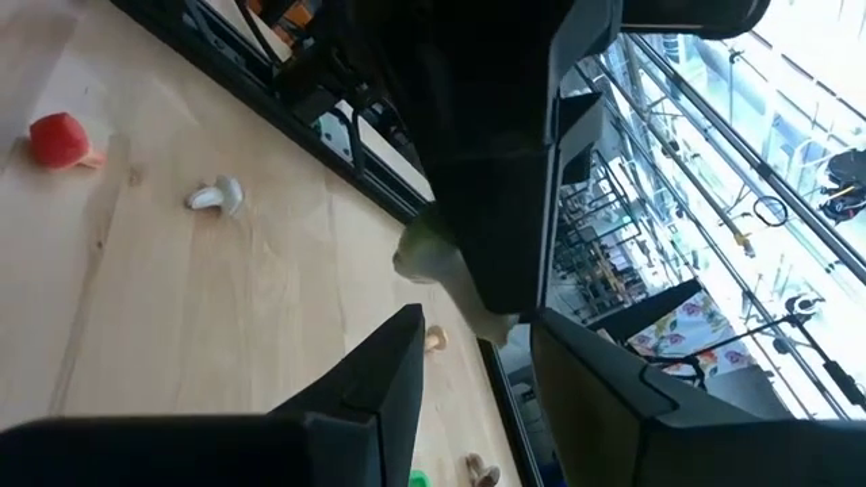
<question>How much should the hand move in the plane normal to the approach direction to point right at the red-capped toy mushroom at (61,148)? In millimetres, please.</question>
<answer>The gripper should go 197 millimetres to the left and 25 millimetres up.</answer>
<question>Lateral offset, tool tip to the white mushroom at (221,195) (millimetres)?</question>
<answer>It comes to 160 millimetres to the left.</answer>
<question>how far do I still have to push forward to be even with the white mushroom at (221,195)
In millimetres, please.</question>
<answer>That'd be 198 millimetres.</answer>
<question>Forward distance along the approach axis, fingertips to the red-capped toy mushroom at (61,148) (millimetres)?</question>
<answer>Something like 123 millimetres.</answer>
